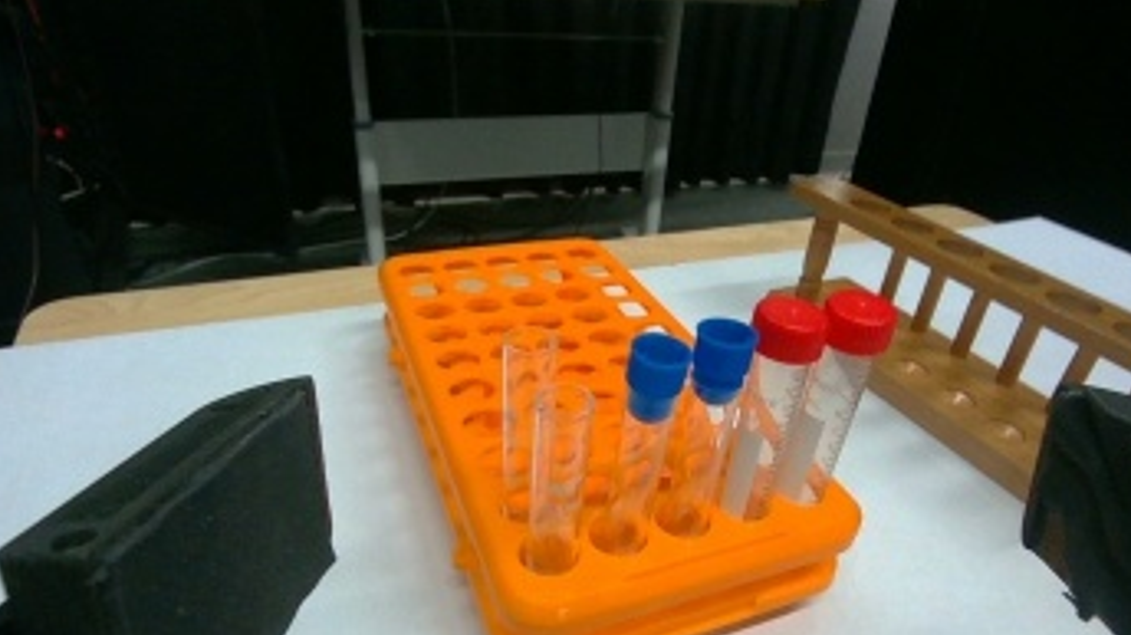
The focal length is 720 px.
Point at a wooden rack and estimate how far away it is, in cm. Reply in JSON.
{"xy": [964, 396], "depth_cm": 36.8}
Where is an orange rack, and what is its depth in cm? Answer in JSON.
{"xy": [590, 616], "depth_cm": 20.1}
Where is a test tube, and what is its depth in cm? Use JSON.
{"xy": [728, 337], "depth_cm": 19.2}
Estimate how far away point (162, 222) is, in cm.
181.5
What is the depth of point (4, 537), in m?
0.260
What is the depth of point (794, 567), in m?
0.240
